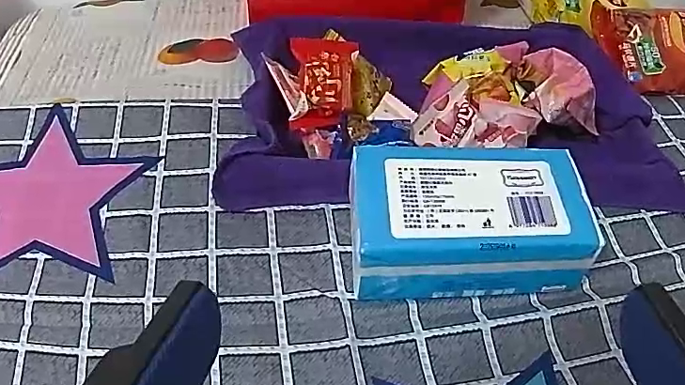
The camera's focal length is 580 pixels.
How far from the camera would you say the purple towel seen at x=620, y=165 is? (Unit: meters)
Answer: 0.444 meters
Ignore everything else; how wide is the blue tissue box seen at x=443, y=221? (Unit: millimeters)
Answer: 97 millimeters
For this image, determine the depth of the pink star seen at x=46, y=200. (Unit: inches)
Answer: 14.7 inches
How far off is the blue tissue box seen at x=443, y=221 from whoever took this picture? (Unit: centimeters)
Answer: 34.7 centimeters
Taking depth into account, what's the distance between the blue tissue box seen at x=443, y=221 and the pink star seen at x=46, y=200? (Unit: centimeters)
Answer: 29.9 centimeters
